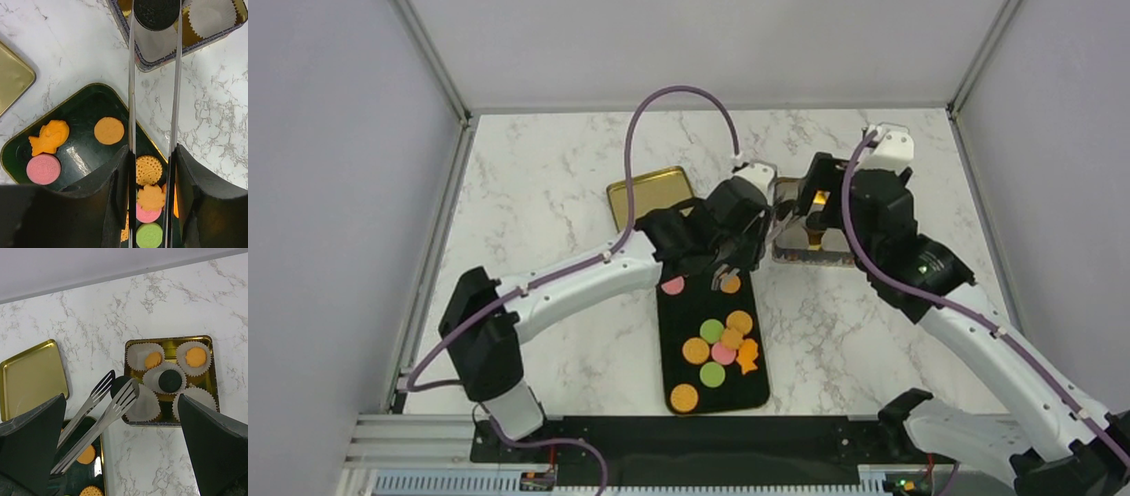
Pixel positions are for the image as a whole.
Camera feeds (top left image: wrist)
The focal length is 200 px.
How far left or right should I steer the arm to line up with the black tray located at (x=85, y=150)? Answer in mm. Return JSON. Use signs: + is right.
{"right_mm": -102}
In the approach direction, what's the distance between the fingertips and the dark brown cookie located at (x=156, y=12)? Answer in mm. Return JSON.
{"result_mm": 112}
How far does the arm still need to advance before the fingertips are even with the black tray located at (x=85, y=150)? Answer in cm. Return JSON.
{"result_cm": 8.3}
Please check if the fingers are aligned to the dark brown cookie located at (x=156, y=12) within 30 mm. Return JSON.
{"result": false}
